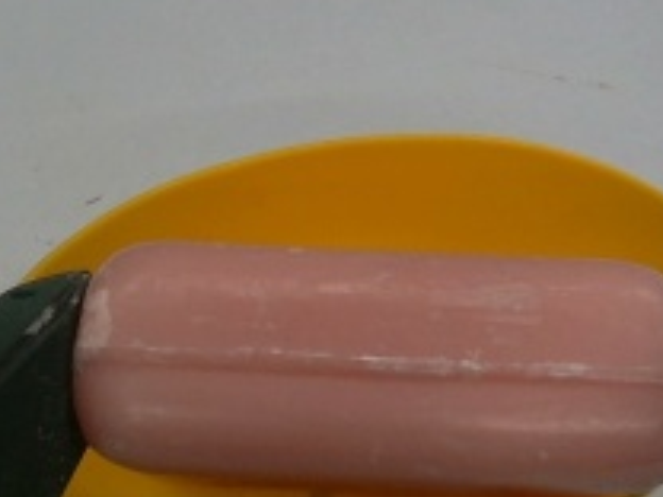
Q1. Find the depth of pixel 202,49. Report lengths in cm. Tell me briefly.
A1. 22 centimetres.

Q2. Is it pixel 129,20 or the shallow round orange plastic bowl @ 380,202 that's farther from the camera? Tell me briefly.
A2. Pixel 129,20 is further.

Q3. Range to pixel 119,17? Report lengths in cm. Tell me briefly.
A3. I'd estimate 22 centimetres.

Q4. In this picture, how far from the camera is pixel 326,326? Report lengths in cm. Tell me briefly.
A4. 8 centimetres, roughly.

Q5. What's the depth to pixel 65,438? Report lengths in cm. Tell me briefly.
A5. Roughly 8 centimetres from the viewpoint.

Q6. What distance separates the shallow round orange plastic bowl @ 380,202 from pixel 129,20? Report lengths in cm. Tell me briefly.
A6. It comes to 13 centimetres.

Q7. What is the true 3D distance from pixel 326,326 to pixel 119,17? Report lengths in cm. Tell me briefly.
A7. About 18 centimetres, straight-line.

